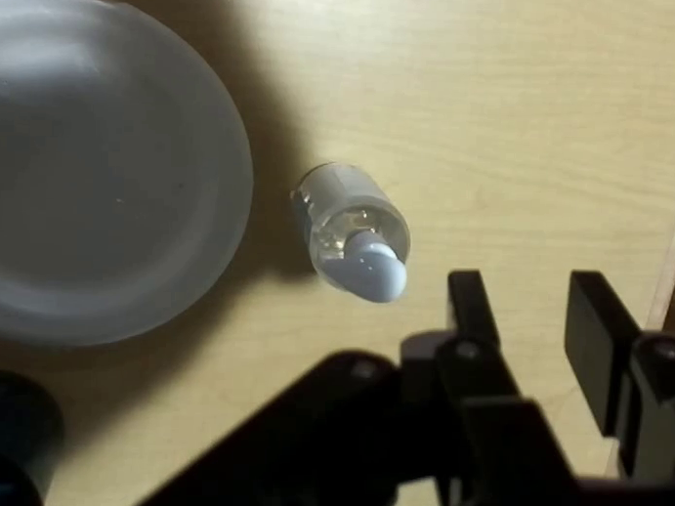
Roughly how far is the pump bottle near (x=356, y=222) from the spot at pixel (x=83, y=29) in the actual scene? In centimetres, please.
19.3 cm.

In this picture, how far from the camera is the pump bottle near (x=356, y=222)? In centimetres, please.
39.3 cm.

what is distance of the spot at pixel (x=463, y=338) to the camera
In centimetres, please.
12.9 cm.

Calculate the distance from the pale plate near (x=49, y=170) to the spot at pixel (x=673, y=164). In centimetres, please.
44.1 cm.

